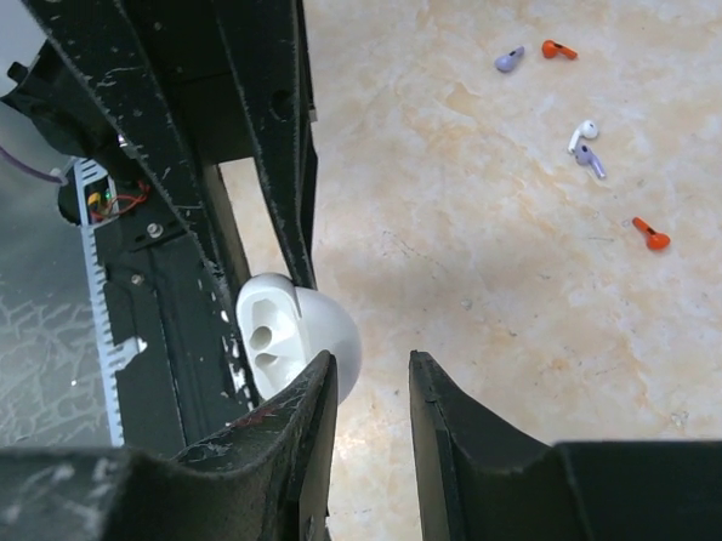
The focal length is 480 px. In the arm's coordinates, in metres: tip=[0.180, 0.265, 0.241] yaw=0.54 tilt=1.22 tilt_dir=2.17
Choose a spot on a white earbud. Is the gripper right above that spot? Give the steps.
White earbud: pixel (586, 130)
Where the gripper would land: (428, 422)
Error right in the picture ≈ 0.142 m
Error up in the picture ≈ 0.238 m
Picture right, in the arm's axes = (cos(yaw), sin(yaw)) = (cos(0.54), sin(0.54)) = (0.858, 0.514)
Picture up, in the arm's axes = (-sin(yaw), cos(yaw)) = (-0.514, 0.858)
Move = error right * picture right + error up * picture up = 0.142 * (0.858, 0.514) + 0.238 * (-0.514, 0.858) = (0.000, 0.277) m
Goal = tip + move = (0.180, 0.265) + (0.000, 0.277) = (0.180, 0.542) m
Length of the move = sqrt(0.000^2 + 0.277^2) = 0.277 m
Lined up (within 0.02 m)? 0.277 >= 0.02, so no
